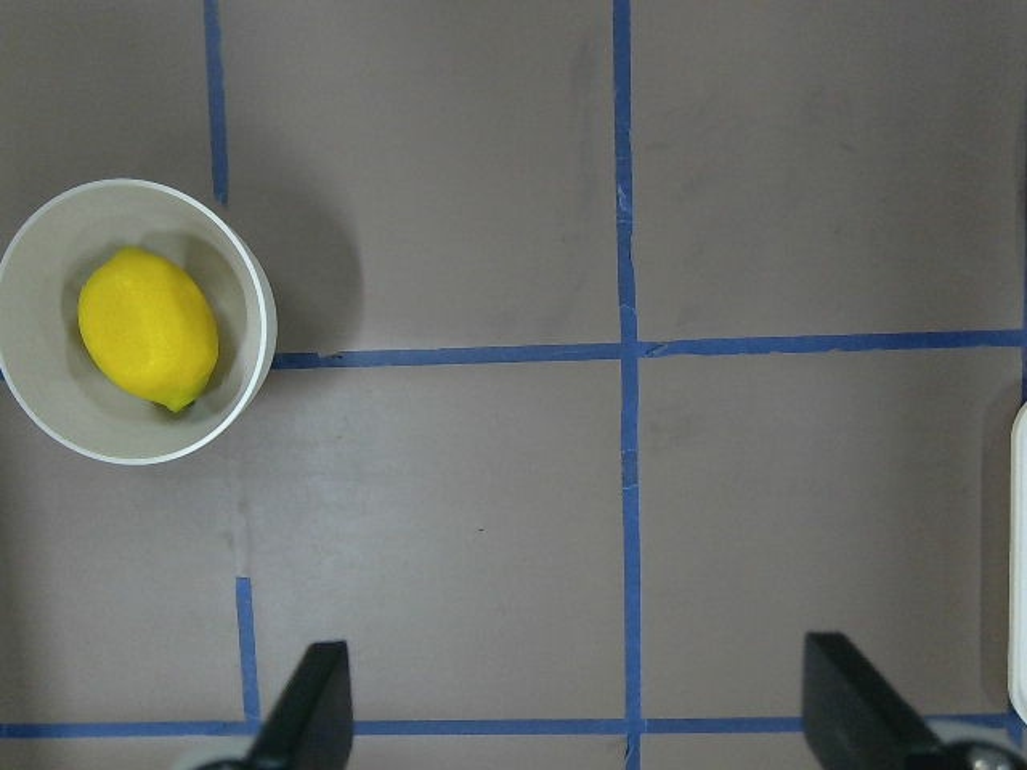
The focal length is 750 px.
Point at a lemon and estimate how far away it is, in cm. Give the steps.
Position in the image: (150, 329)
Edge pixels: (105, 376), (197, 284)
Span in the image = √((197 - 105)² + (376 - 284)²) = 130 px
True span ≈ 7.1 cm
Distance from the camera = focal length × true span / span in the image = 750 × 7.1 / 130 = 41.0 cm
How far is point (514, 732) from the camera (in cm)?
47.7
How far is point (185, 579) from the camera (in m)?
0.478
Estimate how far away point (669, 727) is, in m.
0.472
